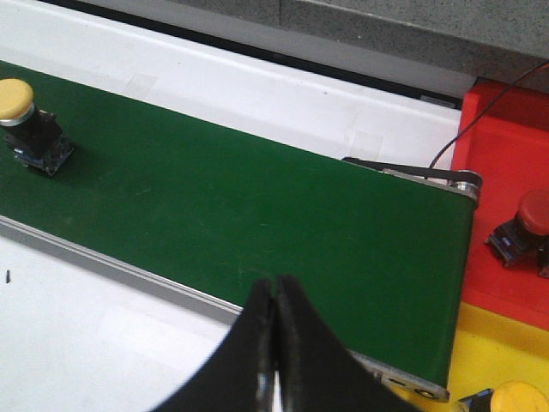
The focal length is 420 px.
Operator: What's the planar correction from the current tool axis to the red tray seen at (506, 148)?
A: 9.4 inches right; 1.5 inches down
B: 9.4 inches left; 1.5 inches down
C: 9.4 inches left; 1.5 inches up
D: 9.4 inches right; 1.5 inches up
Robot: A: 9.4 inches right; 1.5 inches down
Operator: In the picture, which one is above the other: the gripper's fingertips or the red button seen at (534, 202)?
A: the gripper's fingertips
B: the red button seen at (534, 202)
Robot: B: the red button seen at (534, 202)
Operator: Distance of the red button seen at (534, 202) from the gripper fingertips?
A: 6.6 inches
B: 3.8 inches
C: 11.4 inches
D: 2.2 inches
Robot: C: 11.4 inches
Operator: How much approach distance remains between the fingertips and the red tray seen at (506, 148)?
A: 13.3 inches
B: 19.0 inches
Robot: A: 13.3 inches
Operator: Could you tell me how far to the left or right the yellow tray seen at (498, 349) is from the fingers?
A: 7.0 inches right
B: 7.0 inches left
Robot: A: 7.0 inches right
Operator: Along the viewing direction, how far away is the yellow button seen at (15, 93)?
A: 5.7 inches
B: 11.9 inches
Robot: B: 11.9 inches
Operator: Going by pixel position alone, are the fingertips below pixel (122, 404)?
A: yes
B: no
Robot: B: no
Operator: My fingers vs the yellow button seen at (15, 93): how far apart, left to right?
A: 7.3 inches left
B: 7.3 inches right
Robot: A: 7.3 inches left
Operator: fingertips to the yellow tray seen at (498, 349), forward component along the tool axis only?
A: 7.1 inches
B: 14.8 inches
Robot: A: 7.1 inches
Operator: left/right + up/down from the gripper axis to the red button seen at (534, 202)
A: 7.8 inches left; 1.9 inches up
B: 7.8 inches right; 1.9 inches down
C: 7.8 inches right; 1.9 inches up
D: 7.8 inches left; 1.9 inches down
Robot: B: 7.8 inches right; 1.9 inches down
